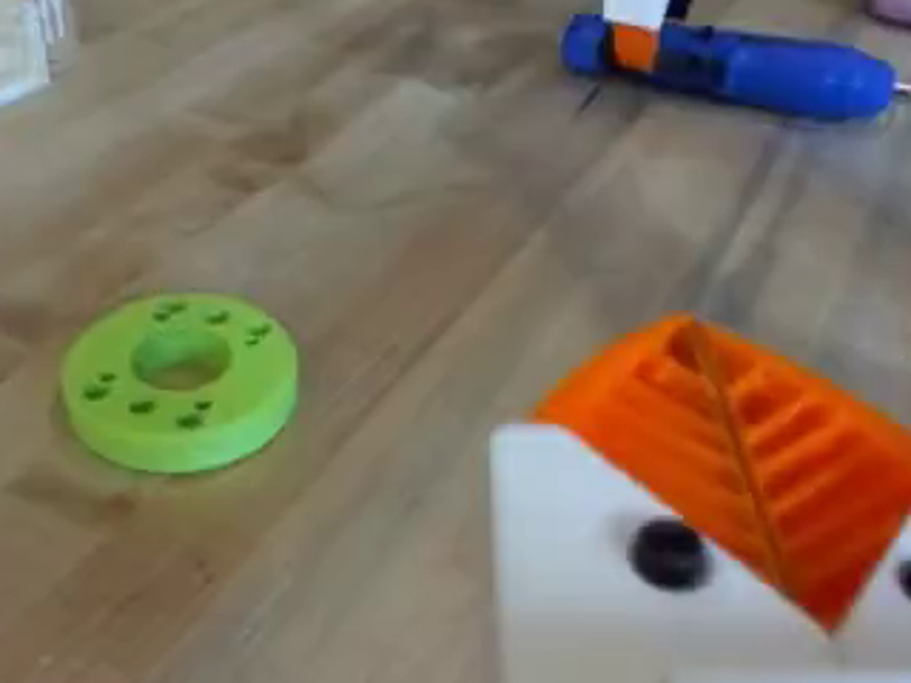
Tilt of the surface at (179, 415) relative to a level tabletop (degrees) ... 7
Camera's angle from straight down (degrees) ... 51
